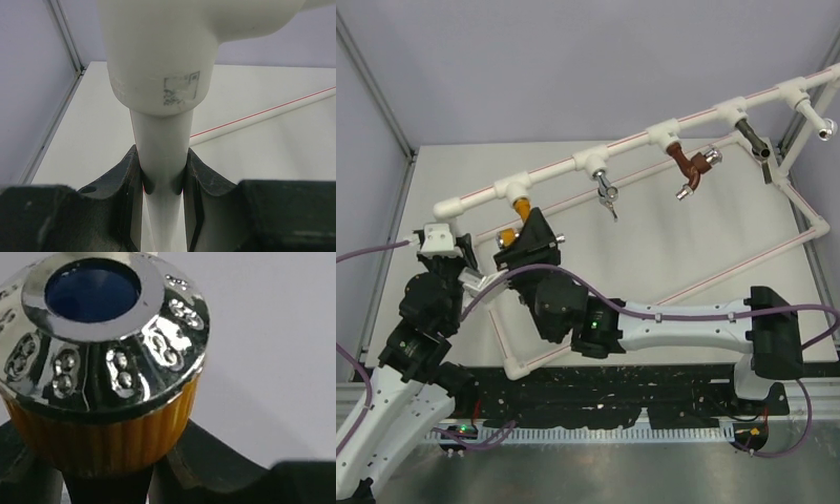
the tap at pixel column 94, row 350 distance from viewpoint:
70 mm
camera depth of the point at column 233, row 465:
81 mm
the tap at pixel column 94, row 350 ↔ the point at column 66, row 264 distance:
22 mm
